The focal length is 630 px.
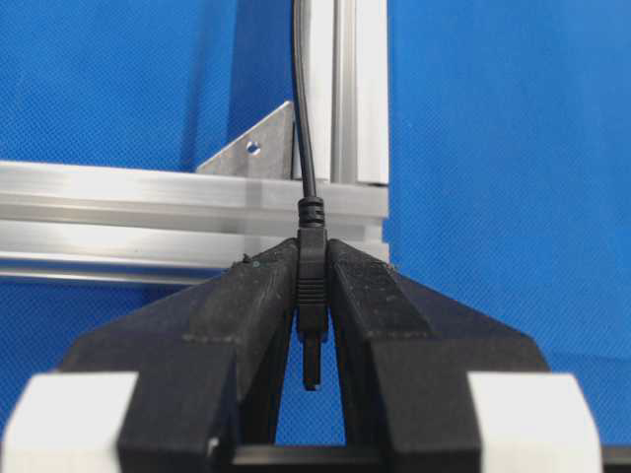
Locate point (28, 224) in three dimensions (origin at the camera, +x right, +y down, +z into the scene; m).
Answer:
(-0.080, -0.002, 0.181)

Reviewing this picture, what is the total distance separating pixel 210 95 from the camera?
228mm

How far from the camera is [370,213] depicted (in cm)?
19.6

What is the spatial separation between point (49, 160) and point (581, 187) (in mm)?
191

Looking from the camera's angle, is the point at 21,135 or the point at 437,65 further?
the point at 437,65

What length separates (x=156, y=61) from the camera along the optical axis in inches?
9.05

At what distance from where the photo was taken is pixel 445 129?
23.6 cm

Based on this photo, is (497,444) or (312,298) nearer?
(497,444)

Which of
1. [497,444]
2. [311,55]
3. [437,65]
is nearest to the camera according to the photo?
[497,444]

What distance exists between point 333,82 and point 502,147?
7.0 centimetres

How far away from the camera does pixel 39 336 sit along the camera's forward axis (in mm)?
191

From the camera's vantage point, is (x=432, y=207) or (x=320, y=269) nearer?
(x=320, y=269)

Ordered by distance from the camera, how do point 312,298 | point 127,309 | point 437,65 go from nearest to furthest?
1. point 312,298
2. point 127,309
3. point 437,65

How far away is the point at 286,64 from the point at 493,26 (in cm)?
8.9

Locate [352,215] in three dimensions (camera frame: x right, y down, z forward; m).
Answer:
(0.015, -0.005, 0.196)

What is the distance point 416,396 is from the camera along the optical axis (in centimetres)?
6.6

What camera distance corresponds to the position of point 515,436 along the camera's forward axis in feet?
0.199

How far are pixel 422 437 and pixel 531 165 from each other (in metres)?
0.195

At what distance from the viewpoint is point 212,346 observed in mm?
74

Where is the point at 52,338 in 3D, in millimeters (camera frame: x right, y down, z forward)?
(-77, 32, 191)

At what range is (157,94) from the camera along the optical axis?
225 millimetres

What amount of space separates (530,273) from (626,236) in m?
0.042

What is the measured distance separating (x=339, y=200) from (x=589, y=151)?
0.111m
